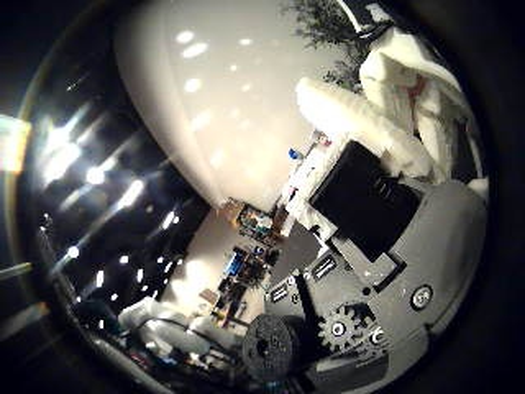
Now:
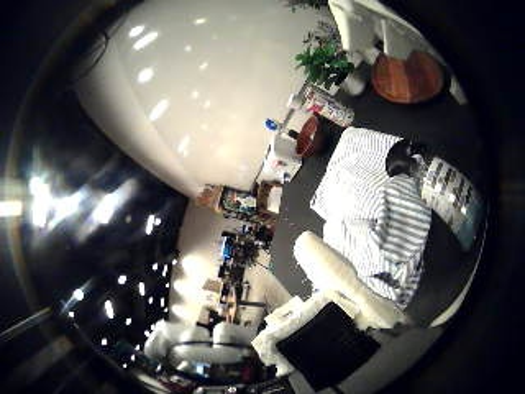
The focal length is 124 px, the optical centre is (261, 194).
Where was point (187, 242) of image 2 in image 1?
[198, 247]
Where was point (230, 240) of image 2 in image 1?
[239, 257]
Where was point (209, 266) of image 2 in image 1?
[211, 277]
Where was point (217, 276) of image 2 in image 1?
[216, 289]
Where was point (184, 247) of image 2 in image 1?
[193, 251]
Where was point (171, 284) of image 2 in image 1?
[169, 281]
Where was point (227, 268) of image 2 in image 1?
[229, 283]
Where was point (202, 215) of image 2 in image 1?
[219, 227]
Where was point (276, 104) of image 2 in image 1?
[302, 136]
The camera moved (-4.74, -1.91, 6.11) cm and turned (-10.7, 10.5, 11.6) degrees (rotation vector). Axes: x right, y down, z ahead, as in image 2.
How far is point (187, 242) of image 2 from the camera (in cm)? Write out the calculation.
Match in image 1: (198, 247)
Lens distortion: too large to triangulate
Depth ≈ 523.1 cm
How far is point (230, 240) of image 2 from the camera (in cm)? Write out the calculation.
Match in image 1: (239, 257)
Lens distortion: small
Corrected for the turn = (239, 257) rotated by (10.7, -10.5, -11.6) degrees = (228, 237)
Shift in y = 237 - 240 = -3 px, too small to triangulate
Depth ≈ 519.4 cm
